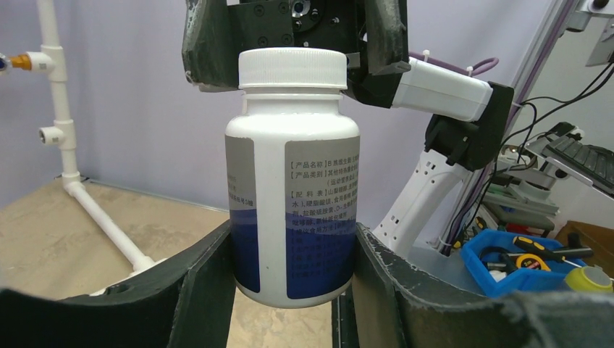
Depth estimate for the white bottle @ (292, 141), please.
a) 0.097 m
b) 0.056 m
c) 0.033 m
a)
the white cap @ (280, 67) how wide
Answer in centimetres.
1.2 cm
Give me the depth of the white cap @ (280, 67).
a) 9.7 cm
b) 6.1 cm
a)
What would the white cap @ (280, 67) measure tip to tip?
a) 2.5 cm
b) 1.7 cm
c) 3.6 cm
c)
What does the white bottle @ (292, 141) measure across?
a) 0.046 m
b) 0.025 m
a)
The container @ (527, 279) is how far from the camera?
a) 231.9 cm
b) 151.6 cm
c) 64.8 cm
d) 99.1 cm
c)
